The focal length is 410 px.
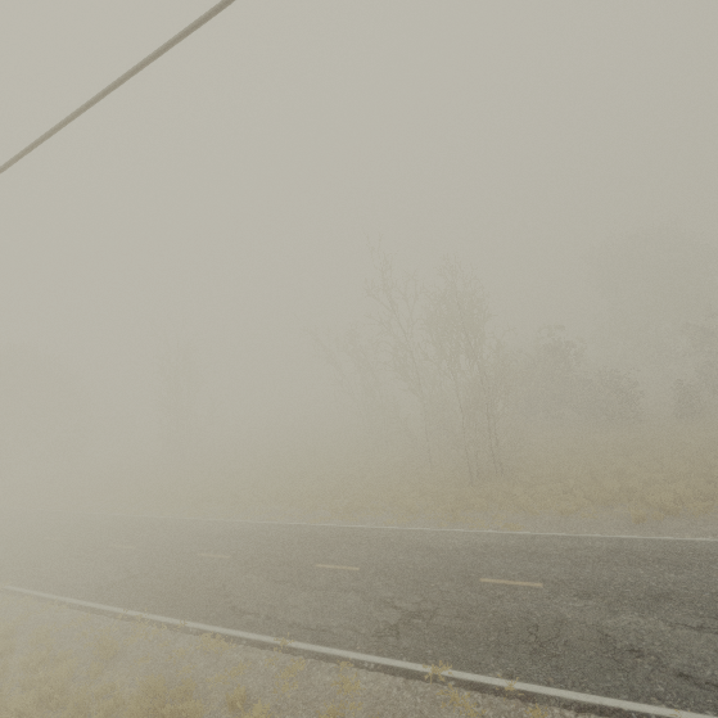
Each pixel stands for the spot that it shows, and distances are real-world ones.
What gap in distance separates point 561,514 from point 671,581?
5534mm

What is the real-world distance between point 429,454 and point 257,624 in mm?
16042

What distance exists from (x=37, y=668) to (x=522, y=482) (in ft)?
66.2

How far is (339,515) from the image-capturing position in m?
20.0

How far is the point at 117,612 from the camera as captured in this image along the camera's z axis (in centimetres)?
1400

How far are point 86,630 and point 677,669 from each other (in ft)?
54.1

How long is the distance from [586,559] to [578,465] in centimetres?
1057

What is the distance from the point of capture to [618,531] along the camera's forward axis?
14.8 meters

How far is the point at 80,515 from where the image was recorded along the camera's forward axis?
85.8ft

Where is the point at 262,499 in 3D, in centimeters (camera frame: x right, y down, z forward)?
(-564, 829, 2402)

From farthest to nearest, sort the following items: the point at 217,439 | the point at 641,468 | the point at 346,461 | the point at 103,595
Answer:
the point at 217,439, the point at 346,461, the point at 641,468, the point at 103,595

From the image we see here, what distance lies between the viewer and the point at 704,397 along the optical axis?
109 ft

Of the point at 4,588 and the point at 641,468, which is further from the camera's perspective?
the point at 641,468

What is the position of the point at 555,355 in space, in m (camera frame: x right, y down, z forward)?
(14.31, -0.18, 29.94)

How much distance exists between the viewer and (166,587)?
49.3 feet

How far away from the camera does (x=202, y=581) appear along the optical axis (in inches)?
593

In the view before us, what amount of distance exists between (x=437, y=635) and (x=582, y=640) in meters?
3.38

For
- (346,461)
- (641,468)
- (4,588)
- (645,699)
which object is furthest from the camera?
(346,461)

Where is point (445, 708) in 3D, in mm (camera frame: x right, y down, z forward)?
(1809, 7367, 8576)

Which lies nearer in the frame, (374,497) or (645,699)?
(645,699)

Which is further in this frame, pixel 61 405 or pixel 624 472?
pixel 61 405
